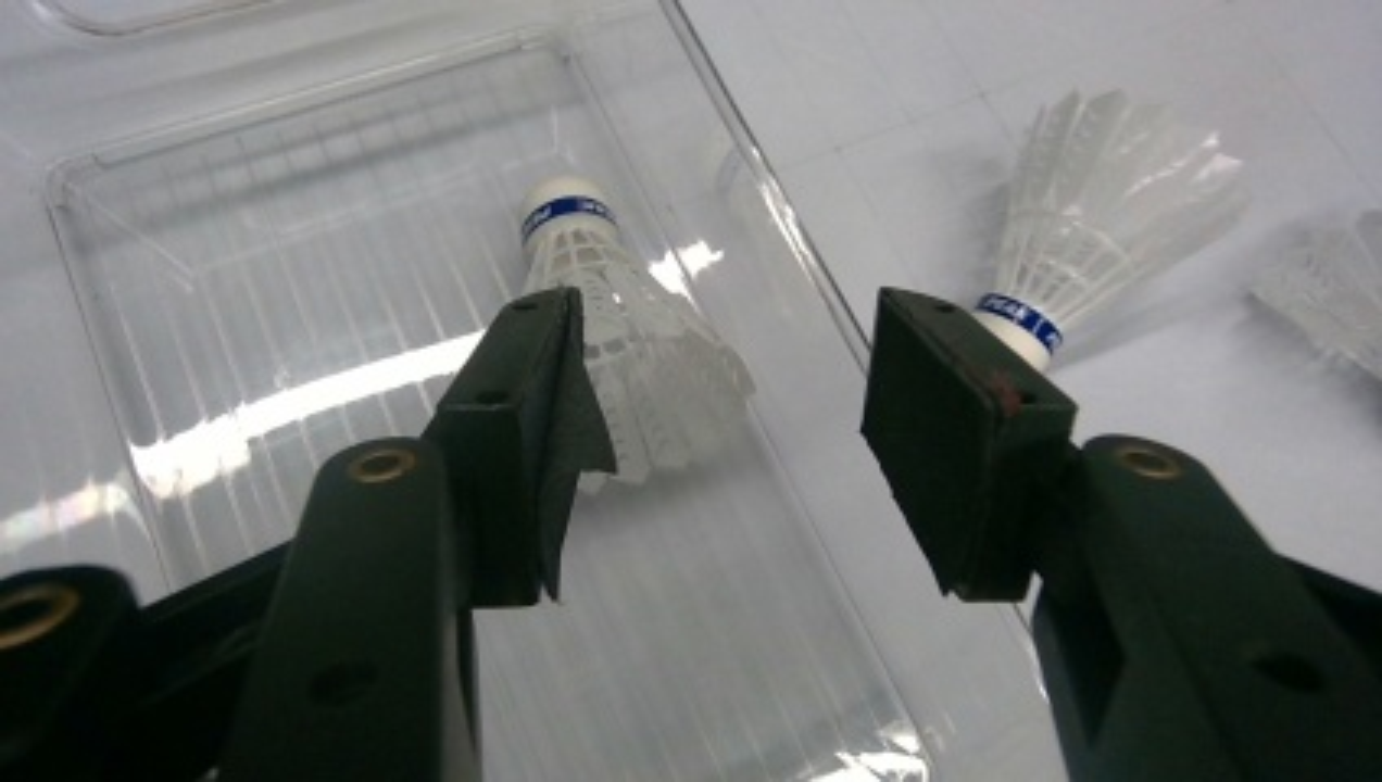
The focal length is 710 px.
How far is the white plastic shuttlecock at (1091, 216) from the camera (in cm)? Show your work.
Physical size: about 5.0 cm
Endpoints: (1030, 136), (1138, 279)
Size in pixels = sqrt((1138 - 1030)^2 + (279 - 136)^2) = 179 px
Depth = focal length * physical size / size in pixels = 710 * 5.0 / 179 = 19.8 cm
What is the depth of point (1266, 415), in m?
0.226
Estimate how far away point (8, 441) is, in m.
0.174
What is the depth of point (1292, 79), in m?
0.268
